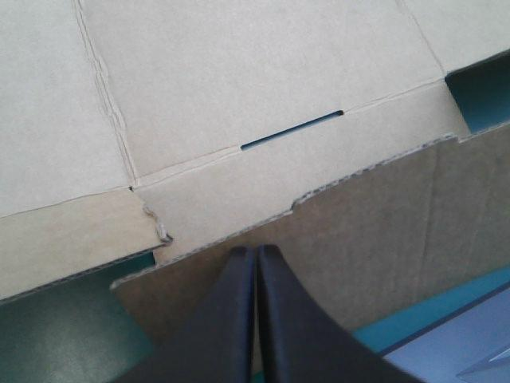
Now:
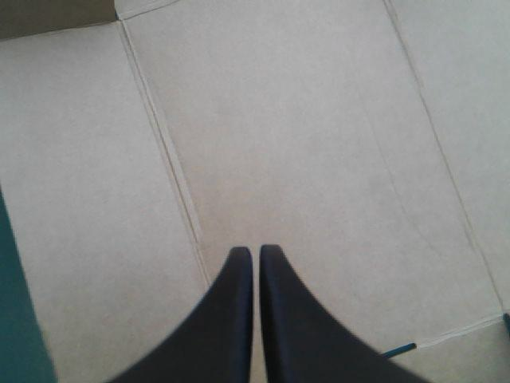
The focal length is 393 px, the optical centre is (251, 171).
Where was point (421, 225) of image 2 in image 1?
out of view
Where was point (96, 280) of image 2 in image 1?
out of view
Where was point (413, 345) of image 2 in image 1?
[341, 112]
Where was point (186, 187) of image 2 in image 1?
out of view
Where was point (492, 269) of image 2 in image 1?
[425, 30]
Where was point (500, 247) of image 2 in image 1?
[431, 9]
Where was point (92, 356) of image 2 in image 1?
out of view
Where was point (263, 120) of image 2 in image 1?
out of view
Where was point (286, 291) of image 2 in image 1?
on the gripper
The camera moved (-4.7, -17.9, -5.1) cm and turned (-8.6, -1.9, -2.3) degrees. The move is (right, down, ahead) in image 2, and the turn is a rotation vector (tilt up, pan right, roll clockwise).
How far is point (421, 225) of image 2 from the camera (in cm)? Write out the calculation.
In image 1: out of view, so can't triangulate
Depth ≈ 27.0 cm
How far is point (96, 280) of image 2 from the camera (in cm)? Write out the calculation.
In image 1: out of view, so can't triangulate
Depth ≈ 26.2 cm
